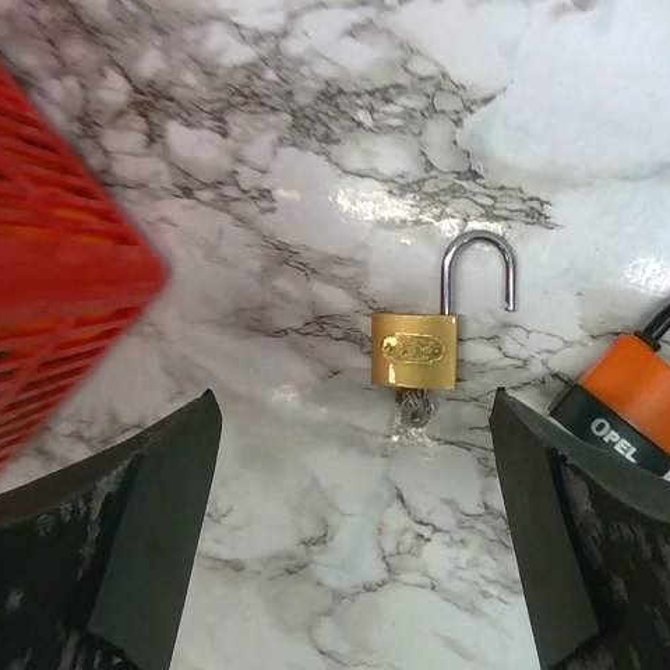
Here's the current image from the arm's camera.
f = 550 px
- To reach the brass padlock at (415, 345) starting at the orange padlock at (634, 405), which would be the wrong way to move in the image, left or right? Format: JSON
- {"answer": "right"}
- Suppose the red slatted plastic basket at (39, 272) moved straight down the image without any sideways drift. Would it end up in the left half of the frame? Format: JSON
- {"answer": "yes"}
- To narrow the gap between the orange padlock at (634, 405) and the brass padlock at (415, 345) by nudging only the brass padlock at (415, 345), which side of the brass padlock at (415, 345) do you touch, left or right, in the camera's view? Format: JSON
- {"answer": "left"}
